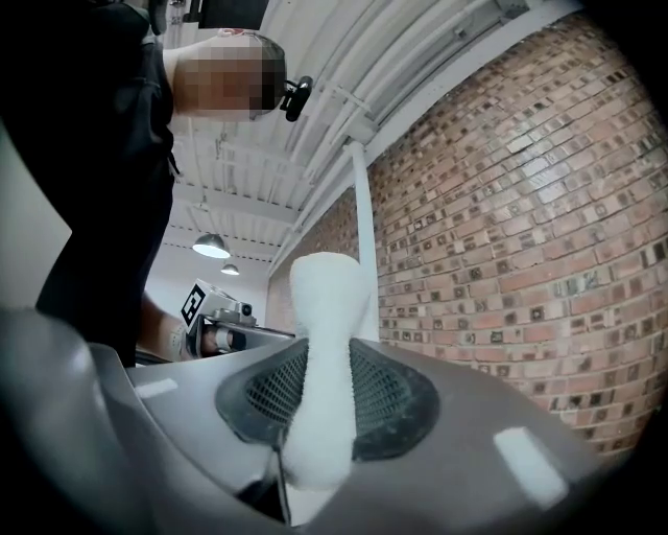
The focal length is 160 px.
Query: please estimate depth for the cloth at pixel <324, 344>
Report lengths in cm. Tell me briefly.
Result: The range from the camera to the cloth at pixel <324, 344> is 10.1 cm.
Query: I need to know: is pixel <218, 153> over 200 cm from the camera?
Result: Nope
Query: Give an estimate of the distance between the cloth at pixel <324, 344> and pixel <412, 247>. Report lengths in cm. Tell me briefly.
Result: Pixel <412, 247> lies at a distance from the cloth at pixel <324, 344> of about 78.5 cm.
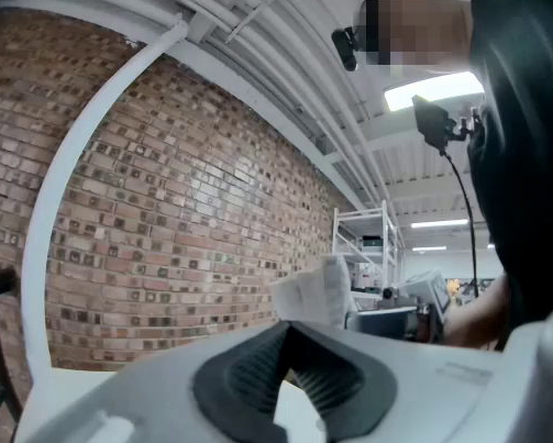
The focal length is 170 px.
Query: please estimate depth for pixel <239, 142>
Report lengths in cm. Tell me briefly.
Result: The range from the camera to pixel <239, 142> is 108.7 cm.
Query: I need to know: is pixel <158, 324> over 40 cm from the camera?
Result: Yep
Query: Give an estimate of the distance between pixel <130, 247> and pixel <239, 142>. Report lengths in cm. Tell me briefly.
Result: Pixel <239, 142> lies at a distance from pixel <130, 247> of about 90.8 cm.
